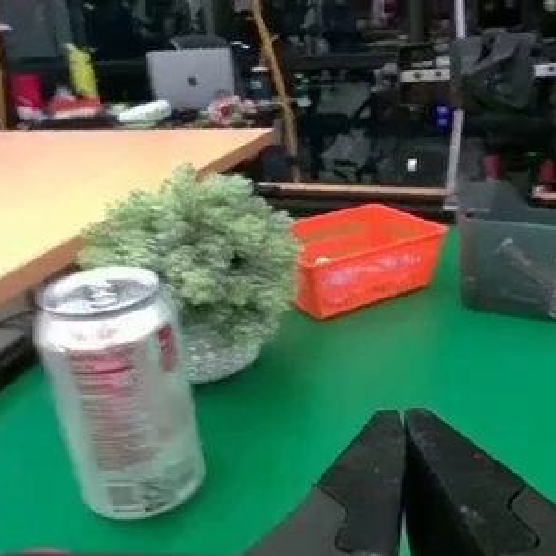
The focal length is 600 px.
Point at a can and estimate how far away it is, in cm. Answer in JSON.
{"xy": [108, 332], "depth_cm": 26.6}
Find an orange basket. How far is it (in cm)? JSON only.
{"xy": [397, 251], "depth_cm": 52.8}
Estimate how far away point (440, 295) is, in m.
0.554
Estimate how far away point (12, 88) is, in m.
2.107
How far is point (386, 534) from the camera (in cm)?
6.4
